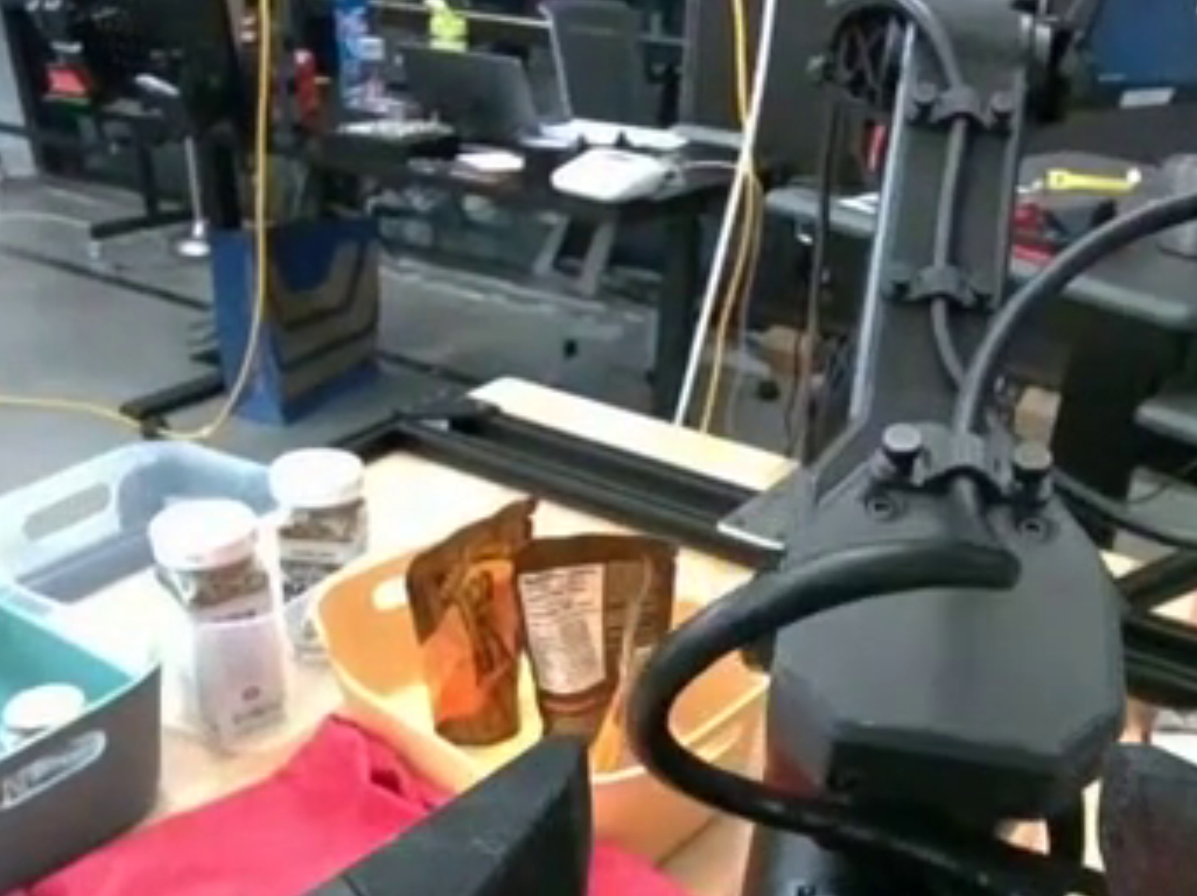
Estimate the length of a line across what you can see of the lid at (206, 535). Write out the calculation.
Real size ≈ 4.8 cm
Edge pixels: (148, 535), (253, 535)
Size in the image = 253 - 148 = 105 px
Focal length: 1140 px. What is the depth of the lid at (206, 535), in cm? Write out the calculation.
Distance from the camera = focal length · real size / size in the image = 1140 · 4.8 / 105 = 52.1 cm
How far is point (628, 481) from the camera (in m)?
0.849
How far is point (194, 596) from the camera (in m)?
0.521
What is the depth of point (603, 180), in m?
2.155
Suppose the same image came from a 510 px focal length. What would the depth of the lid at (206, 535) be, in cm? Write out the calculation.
Distance from the camera = focal length · real size / size in the image = 510 · 4.8 / 105 = 23.3 cm
